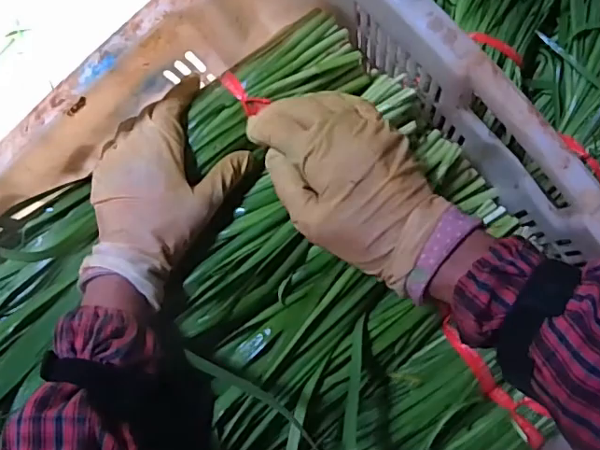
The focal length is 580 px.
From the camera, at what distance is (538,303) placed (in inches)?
11.81

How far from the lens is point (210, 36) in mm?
404

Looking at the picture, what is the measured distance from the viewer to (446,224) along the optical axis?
0.34 metres

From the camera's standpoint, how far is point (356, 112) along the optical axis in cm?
37.2

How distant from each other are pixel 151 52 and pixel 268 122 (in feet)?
0.32

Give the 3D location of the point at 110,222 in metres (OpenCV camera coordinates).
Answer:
(-0.135, 0.000, 0.396)

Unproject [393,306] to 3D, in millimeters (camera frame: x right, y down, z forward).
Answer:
(71, 63, 433)

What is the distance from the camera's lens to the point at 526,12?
532 millimetres

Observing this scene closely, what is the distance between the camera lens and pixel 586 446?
0.857ft

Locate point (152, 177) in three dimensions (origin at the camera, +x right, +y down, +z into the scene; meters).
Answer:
(-0.102, -0.031, 0.390)

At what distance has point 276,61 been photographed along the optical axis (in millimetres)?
428

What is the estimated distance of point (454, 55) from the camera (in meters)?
0.33

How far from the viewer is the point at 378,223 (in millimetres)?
349
